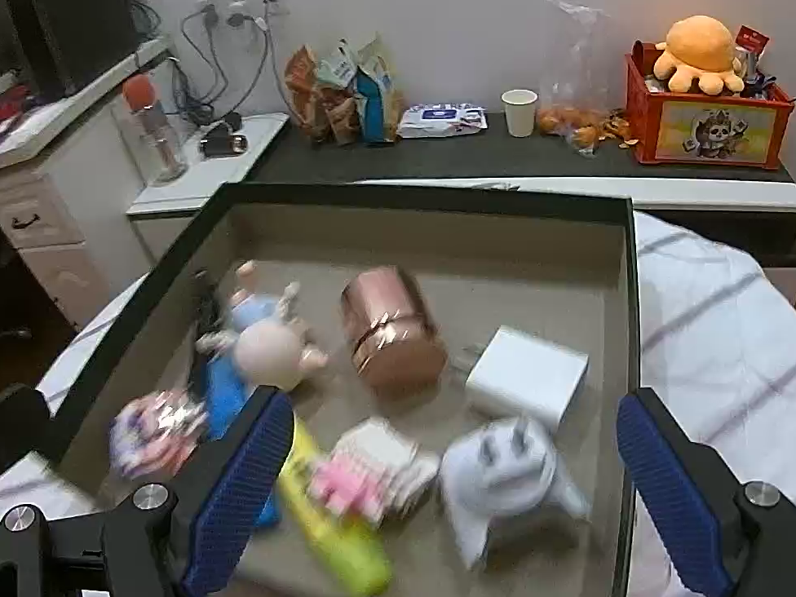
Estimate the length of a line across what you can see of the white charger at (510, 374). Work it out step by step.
Physical size ~ 5.1 cm
Edge pixels: (476, 362), (574, 396)
Size in the image = sqrt((574 - 476)**2 + (396 - 362)**2) = 104 px
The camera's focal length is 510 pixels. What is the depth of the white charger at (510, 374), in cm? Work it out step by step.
Depth = focal length * physical size / size in the image = 510 * 5.1 / 104 = 25.0 cm
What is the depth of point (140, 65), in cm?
100.1
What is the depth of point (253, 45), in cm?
108.8
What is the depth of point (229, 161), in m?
1.069
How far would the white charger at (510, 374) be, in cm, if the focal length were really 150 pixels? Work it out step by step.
Depth = focal length * physical size / size in the image = 150 * 5.1 / 104 = 7.4 cm
